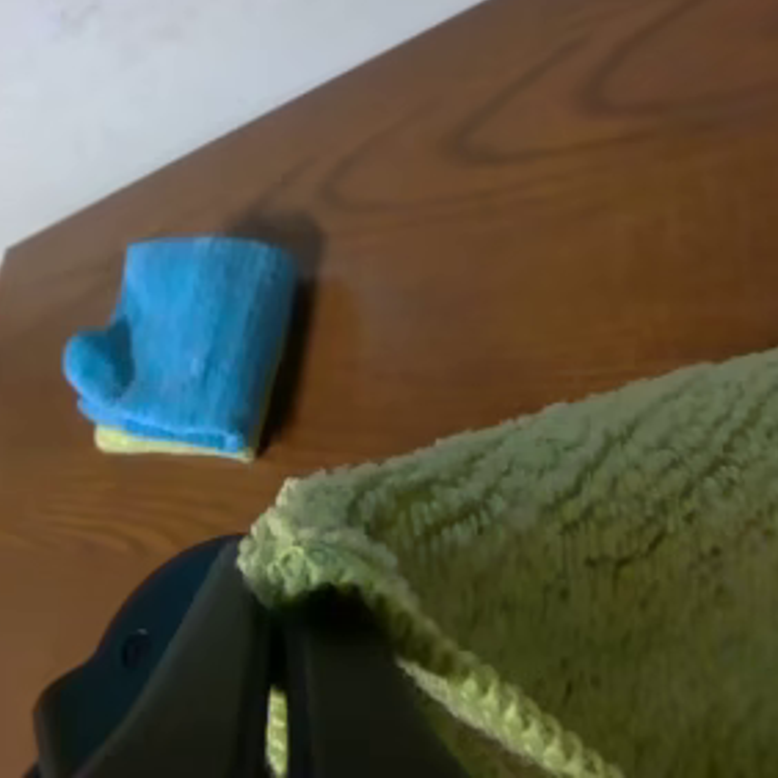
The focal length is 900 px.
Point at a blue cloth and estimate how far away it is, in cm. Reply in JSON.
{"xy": [175, 368], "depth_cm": 57.3}
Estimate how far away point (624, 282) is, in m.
0.413
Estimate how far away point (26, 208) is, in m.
1.105
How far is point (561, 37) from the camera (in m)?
0.508
